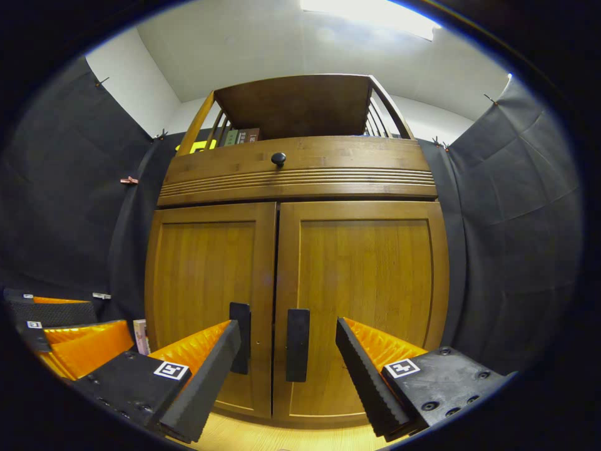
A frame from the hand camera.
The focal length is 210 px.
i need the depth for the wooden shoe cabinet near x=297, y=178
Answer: The depth is 33.6 cm.
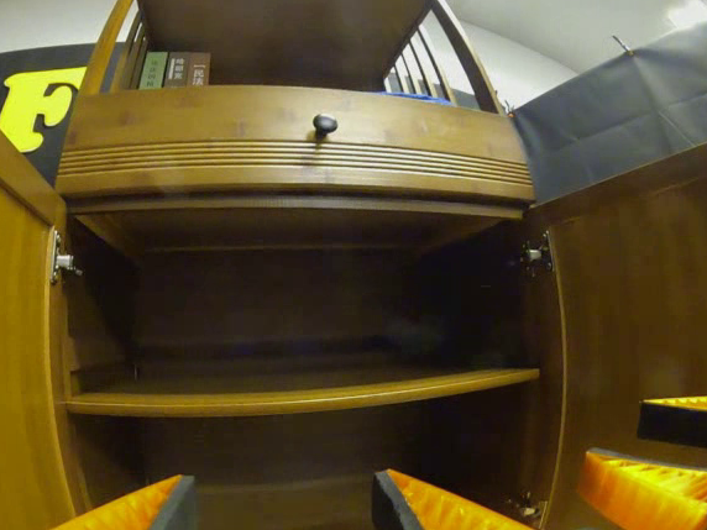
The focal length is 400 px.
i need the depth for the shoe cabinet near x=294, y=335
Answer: The depth is 72.2 cm.
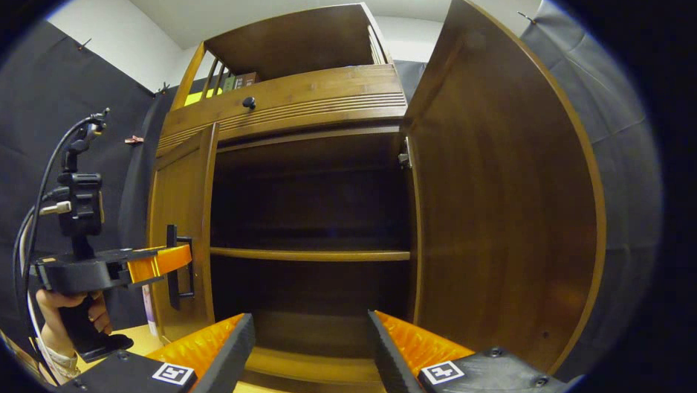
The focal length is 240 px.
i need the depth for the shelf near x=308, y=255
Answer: The depth is 35.1 cm.
